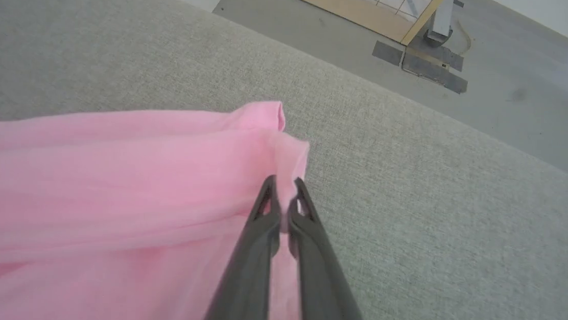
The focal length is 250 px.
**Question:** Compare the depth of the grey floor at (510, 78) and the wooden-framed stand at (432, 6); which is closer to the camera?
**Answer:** The nearer one is the wooden-framed stand.

